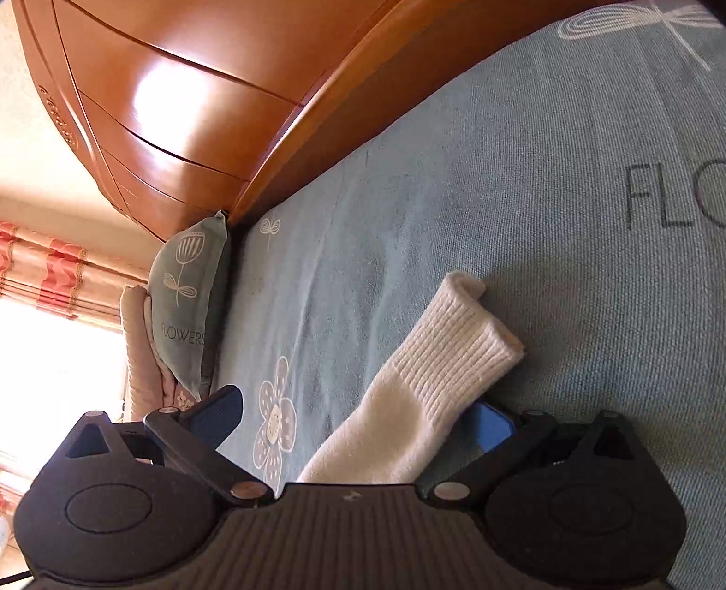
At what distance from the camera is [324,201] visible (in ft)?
1.22

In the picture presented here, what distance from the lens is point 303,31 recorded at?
0.20 m

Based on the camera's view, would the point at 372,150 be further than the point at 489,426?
Yes

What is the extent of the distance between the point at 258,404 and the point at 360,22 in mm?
435

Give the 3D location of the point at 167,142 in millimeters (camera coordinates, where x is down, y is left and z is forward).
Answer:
(-241, 300, 434)

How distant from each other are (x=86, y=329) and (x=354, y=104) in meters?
2.68

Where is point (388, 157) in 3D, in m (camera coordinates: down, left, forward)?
(-0.112, -0.021, 0.265)

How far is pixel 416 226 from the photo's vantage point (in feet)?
0.68

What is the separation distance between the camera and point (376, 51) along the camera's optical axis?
192 mm

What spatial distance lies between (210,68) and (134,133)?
0.28 meters

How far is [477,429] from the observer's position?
11.2cm

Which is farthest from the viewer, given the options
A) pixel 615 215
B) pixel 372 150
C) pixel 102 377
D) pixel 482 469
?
pixel 102 377

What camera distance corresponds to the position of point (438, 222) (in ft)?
0.62

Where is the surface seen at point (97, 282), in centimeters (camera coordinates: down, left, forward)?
(-11.6, 182.9, 186.3)

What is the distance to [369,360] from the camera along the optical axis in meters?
0.22

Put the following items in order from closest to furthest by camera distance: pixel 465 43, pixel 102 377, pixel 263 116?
1. pixel 465 43
2. pixel 263 116
3. pixel 102 377

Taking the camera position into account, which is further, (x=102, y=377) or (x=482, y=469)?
(x=102, y=377)

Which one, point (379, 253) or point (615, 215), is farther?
point (379, 253)

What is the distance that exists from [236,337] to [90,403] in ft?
7.87

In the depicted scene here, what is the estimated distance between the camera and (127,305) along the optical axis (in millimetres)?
779

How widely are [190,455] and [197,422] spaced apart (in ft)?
0.12

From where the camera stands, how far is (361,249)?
0.26 m

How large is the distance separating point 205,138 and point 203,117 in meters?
0.05
